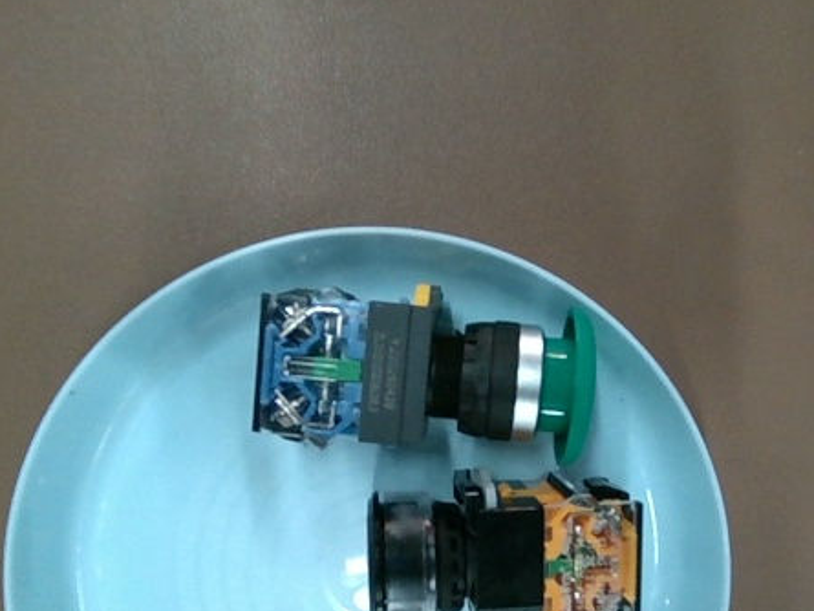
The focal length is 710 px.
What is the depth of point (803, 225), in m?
0.196
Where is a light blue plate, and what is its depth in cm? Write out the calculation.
Position in the image: (171, 529)
Edge pixels: (10, 527), (725, 527)
Size in the image = 725 - 10 = 715 px
True size ≈ 18.1 cm
Distance = focal length × true size / size in the image = 710 × 18.1 / 715 = 18.0 cm
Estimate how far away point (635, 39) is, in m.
0.188
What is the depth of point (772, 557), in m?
0.206
